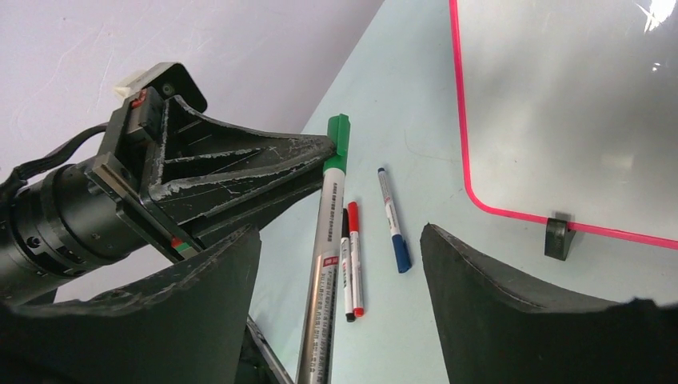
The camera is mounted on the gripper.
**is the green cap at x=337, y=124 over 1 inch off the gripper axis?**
No

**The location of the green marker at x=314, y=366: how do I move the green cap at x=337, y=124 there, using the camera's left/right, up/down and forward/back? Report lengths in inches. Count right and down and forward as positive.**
(-0.2, 3.4, -2.8)

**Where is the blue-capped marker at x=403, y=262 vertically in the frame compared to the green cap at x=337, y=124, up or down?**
down

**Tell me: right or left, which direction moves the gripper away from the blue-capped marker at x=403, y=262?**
left

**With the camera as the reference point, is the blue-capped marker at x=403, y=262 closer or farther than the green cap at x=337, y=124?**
farther

